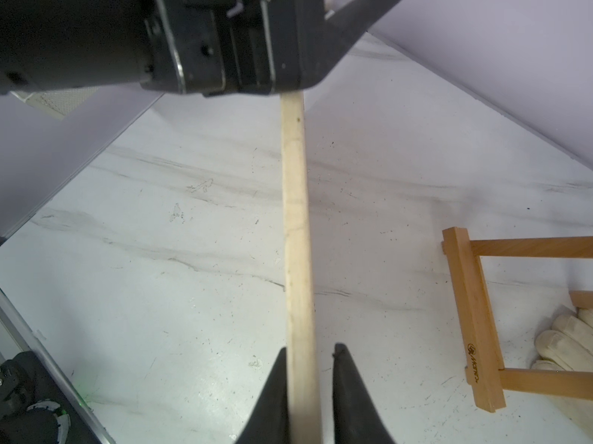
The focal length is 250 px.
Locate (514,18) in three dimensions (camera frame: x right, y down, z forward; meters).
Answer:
(0.308, -0.268, 0.331)

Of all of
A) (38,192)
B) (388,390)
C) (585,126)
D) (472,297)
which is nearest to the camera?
(472,297)

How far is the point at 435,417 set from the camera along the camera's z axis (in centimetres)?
31.1

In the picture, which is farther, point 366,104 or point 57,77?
point 366,104

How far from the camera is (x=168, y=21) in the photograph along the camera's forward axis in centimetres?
6.7

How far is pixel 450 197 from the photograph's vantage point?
0.380 metres

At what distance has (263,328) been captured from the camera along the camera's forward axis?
1.153ft

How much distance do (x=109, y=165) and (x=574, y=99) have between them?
73.4 centimetres

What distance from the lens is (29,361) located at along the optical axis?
35.8 cm

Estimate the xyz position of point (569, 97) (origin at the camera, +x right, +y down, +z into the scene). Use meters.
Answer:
(0.409, -0.174, 0.349)

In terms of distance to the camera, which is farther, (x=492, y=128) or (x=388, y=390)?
(x=492, y=128)

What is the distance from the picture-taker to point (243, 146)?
0.426 m

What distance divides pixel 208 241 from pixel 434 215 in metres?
0.346

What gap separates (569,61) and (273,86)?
19.28 inches

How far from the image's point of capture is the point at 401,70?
0.444 metres

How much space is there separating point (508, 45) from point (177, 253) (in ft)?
1.892

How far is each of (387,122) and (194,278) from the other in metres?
0.386

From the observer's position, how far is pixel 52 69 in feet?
0.271

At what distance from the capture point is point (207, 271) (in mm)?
377

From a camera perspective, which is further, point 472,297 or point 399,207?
point 399,207

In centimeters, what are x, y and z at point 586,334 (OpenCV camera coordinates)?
(38.0, 13.8, 31.0)

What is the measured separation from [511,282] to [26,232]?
0.730m

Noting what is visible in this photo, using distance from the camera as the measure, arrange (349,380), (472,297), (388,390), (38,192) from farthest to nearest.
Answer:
(38,192) → (388,390) → (472,297) → (349,380)
